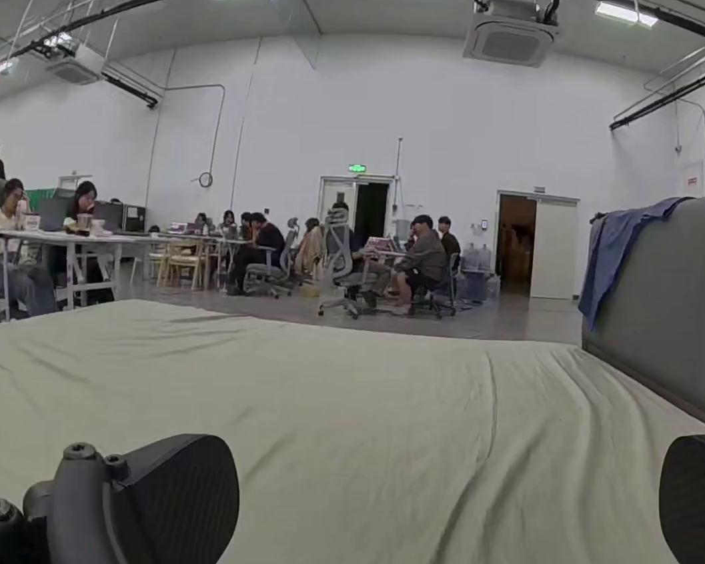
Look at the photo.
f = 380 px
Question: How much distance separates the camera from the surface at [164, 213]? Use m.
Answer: 8.253 m

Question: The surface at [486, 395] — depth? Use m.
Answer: 0.834 m

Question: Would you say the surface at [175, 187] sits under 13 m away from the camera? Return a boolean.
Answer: True

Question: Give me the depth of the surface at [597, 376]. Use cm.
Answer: 90.4 cm

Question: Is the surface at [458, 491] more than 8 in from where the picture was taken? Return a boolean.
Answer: True

